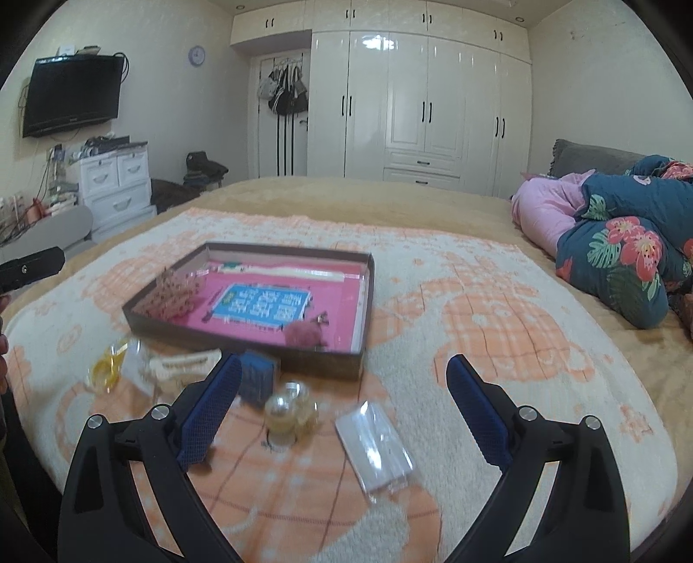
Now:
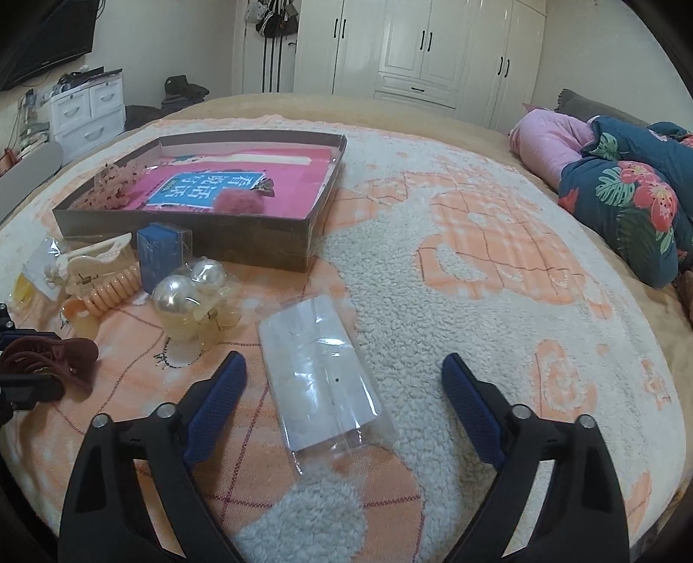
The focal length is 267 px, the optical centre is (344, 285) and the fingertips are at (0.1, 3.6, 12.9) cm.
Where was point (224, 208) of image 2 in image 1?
[295, 338]
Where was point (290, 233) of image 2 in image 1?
[349, 360]
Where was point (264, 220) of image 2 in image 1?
[331, 353]
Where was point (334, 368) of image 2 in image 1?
[387, 445]
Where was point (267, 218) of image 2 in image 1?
[333, 352]
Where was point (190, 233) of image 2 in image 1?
[279, 361]
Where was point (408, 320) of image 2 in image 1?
[428, 412]
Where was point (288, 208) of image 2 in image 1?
[337, 331]
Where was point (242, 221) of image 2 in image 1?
[315, 354]
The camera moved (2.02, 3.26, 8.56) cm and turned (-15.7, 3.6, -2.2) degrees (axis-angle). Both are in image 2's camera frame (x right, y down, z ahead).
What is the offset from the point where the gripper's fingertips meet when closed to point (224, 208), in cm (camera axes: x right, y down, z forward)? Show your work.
In image 1: (295, 338)
Lens distortion: too large to triangulate
Estimated depth ≈ 17.1 cm
Right of the camera ≈ -8.6 cm
Down from the camera ≈ -5.5 cm
Offset = (right, down, depth) - fingertips = (-8.6, -5.5, 17.1) - (0.1, 3.6, 12.9) = (-8.7, -9.1, 4.2) cm
Would closing now pinch that exact spot? no
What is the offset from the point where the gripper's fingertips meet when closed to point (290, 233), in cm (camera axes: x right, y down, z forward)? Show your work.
In image 1: (349, 360)
Lens distortion: too large to triangulate
Estimated depth ≈ 15.3 cm
Right of the camera ≈ -3.2 cm
Down from the camera ≈ -3.1 cm
Offset = (right, down, depth) - fingertips = (-3.2, -3.1, 15.3) - (0.1, 3.6, 12.9) = (-3.3, -6.7, 2.4) cm
Would closing now pinch that exact spot? no
